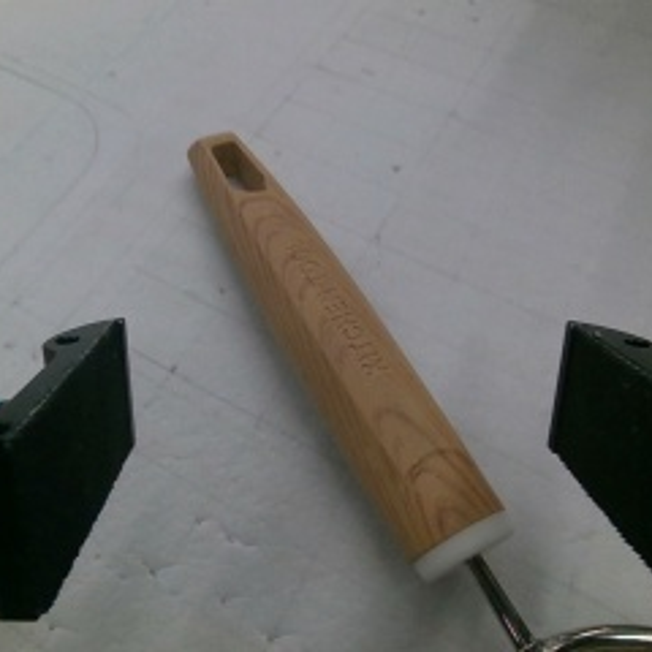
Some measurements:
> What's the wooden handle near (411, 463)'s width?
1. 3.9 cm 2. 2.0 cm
2
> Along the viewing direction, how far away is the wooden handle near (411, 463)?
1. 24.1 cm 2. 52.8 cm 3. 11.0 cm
3
